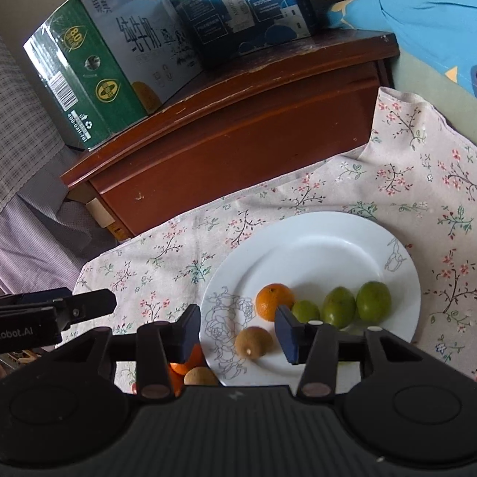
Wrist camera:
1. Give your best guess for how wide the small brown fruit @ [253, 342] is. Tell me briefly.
About 3 centimetres, judging by the image.
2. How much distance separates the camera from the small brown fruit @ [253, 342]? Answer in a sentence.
I'd estimate 21 centimetres.
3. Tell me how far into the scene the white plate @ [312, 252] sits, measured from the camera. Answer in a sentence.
That's 27 centimetres.
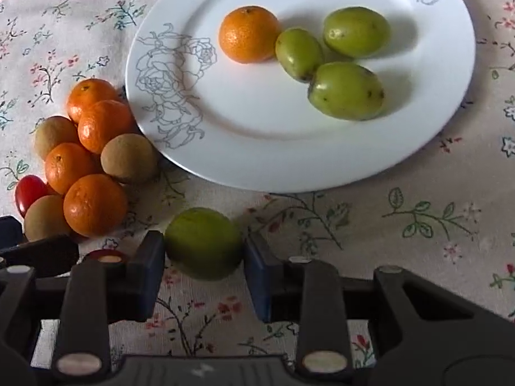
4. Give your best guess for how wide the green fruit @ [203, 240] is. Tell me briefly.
About 3 centimetres, judging by the image.
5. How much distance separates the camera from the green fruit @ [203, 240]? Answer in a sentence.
I'd estimate 14 centimetres.
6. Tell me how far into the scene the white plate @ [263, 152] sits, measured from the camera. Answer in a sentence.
That's 20 centimetres.
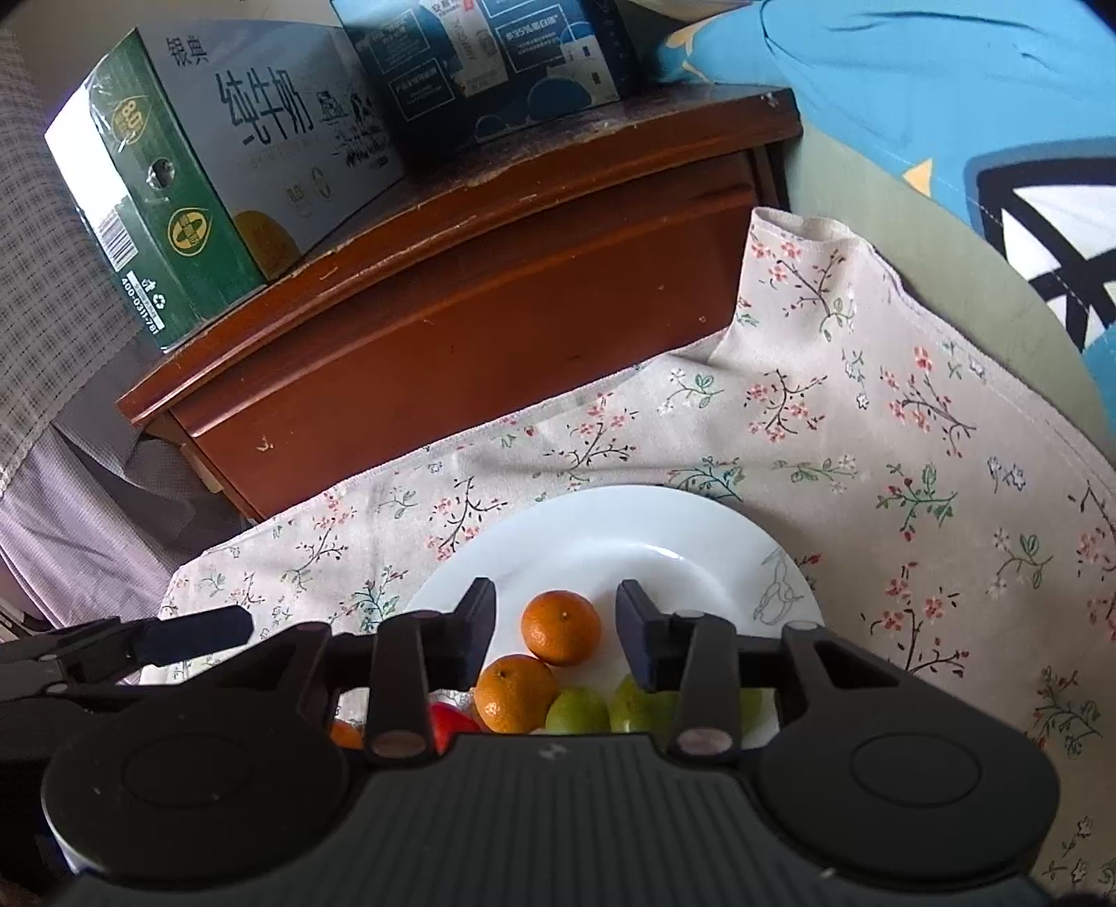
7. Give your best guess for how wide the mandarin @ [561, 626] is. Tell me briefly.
About 3 centimetres, judging by the image.
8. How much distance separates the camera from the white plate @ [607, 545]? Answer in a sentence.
I'd estimate 25 centimetres.
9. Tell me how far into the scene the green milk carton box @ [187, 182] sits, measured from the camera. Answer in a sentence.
That's 20 centimetres.
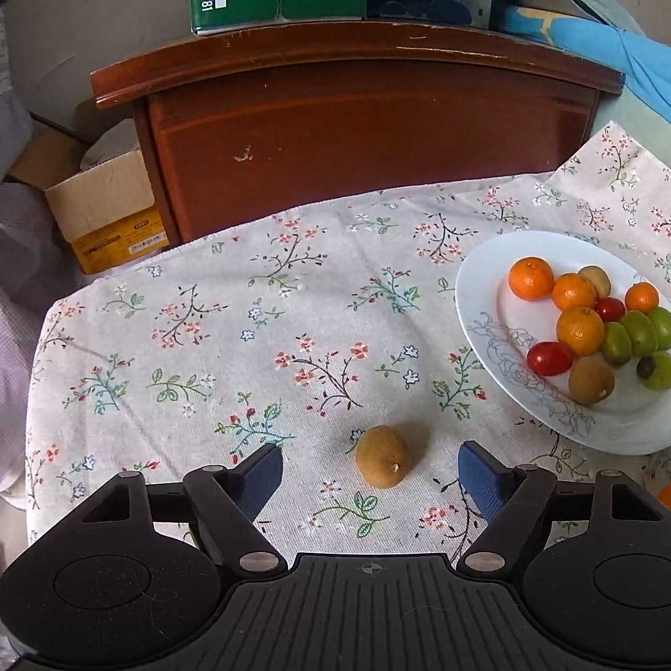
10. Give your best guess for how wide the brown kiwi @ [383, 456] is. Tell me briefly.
About 3 centimetres, judging by the image.
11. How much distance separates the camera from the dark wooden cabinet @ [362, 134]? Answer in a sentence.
I'd estimate 27 centimetres.
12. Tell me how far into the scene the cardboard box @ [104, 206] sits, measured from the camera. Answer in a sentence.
That's 31 centimetres.
